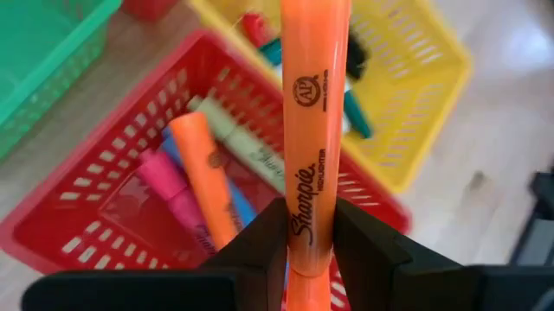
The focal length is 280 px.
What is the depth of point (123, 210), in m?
0.152
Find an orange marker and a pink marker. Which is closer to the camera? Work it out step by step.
Orange marker: at (314, 20), depth: about 5.7 cm
Pink marker: at (158, 173), depth: about 14.5 cm
Comparison: 5.7 < 14.5
Closer to the camera: orange marker
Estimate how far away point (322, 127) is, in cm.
6.5
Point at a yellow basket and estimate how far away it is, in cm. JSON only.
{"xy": [409, 86], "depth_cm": 21.2}
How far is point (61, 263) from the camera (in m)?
0.102
